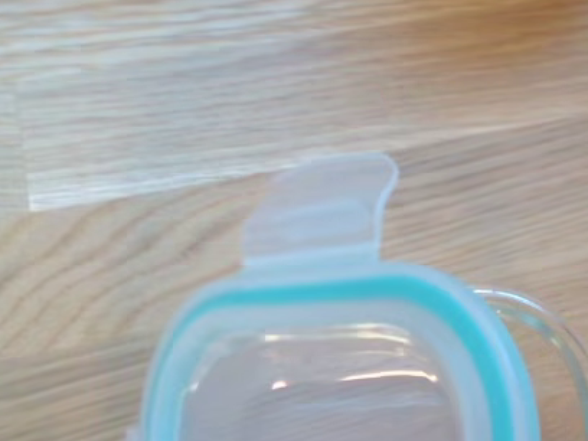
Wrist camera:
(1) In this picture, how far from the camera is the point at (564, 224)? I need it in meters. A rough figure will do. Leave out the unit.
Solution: 0.32
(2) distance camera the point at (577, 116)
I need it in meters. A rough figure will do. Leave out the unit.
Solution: 0.33
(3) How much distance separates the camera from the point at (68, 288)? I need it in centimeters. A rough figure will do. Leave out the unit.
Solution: 31
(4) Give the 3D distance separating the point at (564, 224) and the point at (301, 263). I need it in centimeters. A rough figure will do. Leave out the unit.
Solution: 10
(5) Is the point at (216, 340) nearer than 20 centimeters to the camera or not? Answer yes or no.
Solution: No.
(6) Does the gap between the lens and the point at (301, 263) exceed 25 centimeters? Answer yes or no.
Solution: Yes.
